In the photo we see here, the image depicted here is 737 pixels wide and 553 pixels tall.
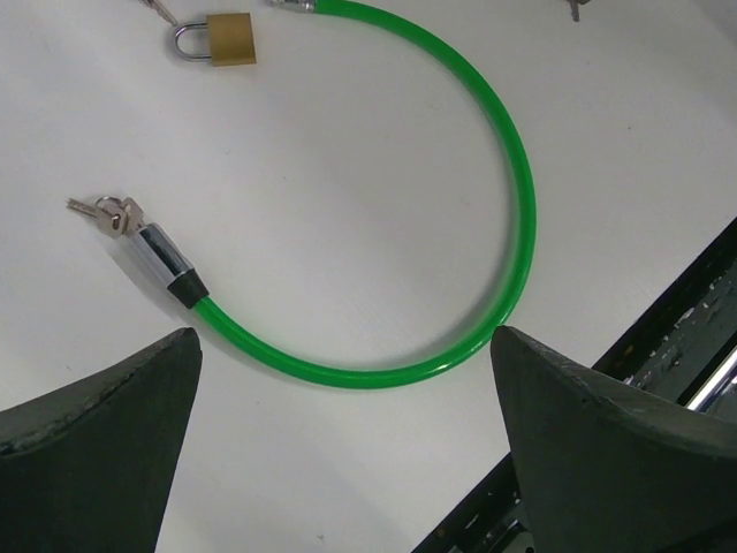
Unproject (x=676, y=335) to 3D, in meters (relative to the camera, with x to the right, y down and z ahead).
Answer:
(0.242, 0.047, 0.393)

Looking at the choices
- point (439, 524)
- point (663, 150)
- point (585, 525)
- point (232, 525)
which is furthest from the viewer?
point (663, 150)

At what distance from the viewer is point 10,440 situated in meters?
0.066

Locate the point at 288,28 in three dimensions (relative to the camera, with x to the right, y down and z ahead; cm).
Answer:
(-6.0, -18.6, 36.8)

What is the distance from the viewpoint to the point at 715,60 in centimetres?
44.4

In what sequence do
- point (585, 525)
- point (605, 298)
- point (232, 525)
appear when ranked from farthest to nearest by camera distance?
1. point (605, 298)
2. point (232, 525)
3. point (585, 525)

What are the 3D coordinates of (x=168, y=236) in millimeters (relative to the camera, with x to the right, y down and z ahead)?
(-135, -27, 329)

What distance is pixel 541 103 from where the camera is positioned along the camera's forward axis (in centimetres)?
40.2

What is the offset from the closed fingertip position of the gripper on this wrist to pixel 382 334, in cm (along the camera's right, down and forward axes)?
(1.7, 2.3, 19.9)

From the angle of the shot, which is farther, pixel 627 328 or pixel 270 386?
pixel 627 328

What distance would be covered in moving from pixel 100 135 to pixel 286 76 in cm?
13.6

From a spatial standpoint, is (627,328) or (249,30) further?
(627,328)

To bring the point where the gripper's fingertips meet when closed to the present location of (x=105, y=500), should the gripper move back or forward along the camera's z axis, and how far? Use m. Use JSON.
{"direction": "back", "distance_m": 0.060}

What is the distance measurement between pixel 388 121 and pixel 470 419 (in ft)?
0.742

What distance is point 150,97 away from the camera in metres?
0.340

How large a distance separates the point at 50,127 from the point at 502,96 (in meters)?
0.331

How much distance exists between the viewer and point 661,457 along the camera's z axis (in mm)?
69

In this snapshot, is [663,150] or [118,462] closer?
[118,462]

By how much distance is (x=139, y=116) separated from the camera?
0.337 metres

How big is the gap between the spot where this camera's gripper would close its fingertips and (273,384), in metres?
0.196

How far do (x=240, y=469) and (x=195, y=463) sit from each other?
2.9 cm

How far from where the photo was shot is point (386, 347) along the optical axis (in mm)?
347

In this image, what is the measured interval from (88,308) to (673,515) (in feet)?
1.086

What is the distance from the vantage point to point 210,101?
0.348m

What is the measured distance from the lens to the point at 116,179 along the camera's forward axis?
328mm

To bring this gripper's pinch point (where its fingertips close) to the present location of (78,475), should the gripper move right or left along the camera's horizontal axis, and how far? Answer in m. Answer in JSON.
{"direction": "left", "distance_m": 0.041}

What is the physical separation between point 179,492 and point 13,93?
0.936 ft
